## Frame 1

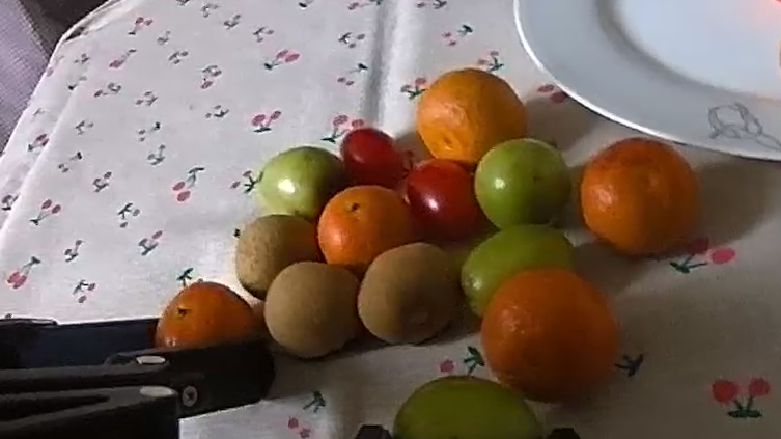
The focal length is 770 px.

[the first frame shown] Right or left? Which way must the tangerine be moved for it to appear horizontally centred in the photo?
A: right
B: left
B
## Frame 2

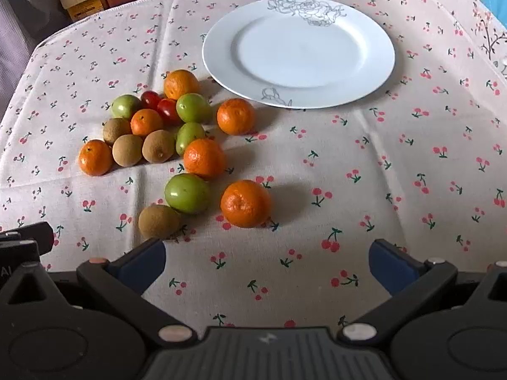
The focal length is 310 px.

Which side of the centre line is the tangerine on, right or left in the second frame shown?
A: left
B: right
A
